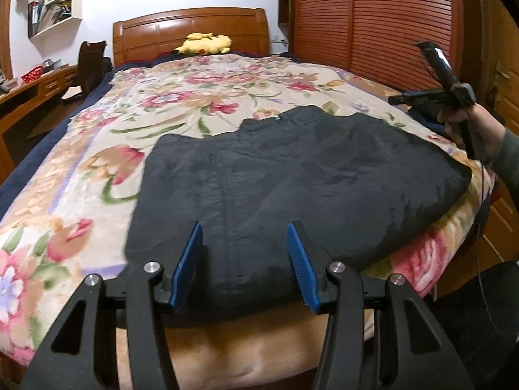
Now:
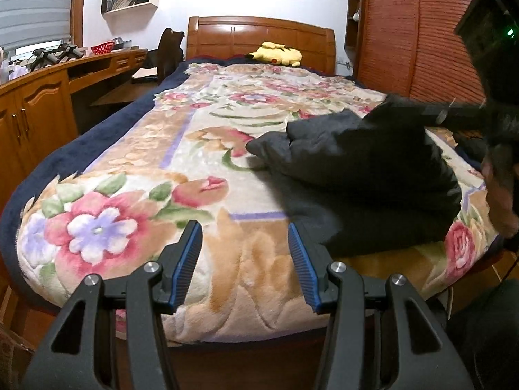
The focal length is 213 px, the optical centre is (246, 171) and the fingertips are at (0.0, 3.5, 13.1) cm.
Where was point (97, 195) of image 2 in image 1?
[4, 253]
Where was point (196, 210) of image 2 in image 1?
[59, 267]
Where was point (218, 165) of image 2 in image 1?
[95, 201]
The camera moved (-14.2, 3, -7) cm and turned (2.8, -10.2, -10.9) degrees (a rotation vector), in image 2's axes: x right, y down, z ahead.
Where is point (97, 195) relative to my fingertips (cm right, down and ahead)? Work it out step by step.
Match in image 1: (4, 253)
Lens distortion: too large to triangulate
Depth by eye ~ 26.6 cm
Right of the camera ~ -22.7 cm
Down from the camera ~ 3.7 cm
Offset = (right, down, depth) - fingertips = (-22.7, 3.7, 26.6) - (0.0, 3.5, 13.1) = (-22.7, 0.2, 13.5) cm
If I closed now, would that point be between the fingertips? no
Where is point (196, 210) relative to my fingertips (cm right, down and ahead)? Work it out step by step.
Match in image 1: (59, 267)
Lens distortion: too large to triangulate
Depth by eye ~ 25.7 cm
Right of the camera ~ -6.2 cm
Down from the camera ~ 5.0 cm
Offset = (right, down, depth) - fingertips = (-6.2, 5.0, 25.7) - (0.0, 3.5, 13.1) = (-6.2, 1.5, 12.6) cm
If I closed now, would that point be between the fingertips? no
